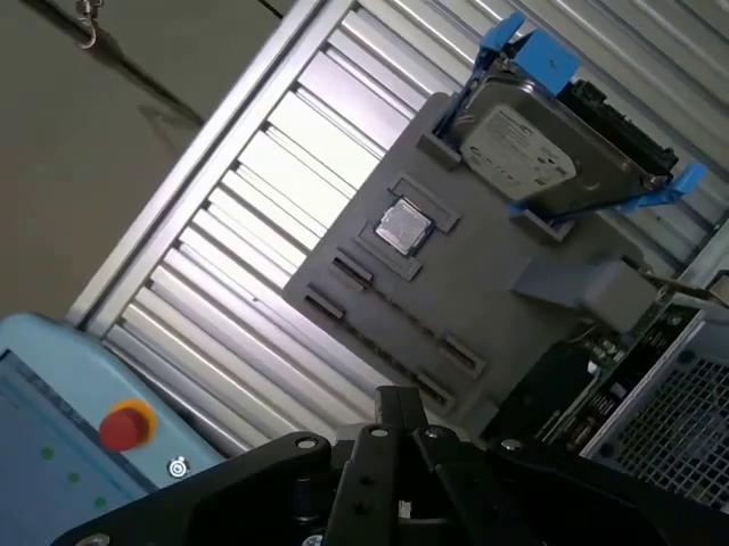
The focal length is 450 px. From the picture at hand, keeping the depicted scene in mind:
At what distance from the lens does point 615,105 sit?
35.8 centimetres

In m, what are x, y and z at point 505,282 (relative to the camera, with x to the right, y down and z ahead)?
(0.111, 0.003, 0.358)

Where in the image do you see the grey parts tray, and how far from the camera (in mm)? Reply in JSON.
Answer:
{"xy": [477, 296], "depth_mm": 359}

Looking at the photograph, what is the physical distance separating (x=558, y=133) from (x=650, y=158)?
1.70 inches

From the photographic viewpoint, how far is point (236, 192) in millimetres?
361

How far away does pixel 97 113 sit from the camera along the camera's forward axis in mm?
1131

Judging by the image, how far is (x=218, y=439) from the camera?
372 millimetres

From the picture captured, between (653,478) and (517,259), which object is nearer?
(653,478)

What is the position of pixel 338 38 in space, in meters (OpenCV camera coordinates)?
(-0.021, -0.190, 0.354)

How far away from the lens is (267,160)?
359 mm

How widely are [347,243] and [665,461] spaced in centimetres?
24.9

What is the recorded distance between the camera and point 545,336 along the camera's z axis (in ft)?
1.18

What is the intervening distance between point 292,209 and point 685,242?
1.057 feet

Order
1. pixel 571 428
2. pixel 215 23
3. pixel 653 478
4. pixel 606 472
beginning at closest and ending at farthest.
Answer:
1. pixel 606 472
2. pixel 653 478
3. pixel 571 428
4. pixel 215 23

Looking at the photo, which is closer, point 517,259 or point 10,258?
point 517,259

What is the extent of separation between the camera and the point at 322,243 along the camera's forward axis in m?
0.36

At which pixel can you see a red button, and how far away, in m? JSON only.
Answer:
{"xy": [124, 422], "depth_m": 0.318}

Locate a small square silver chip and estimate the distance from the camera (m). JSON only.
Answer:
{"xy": [401, 226], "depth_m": 0.344}

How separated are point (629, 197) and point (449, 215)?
136 mm

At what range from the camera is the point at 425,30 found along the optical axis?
354 millimetres
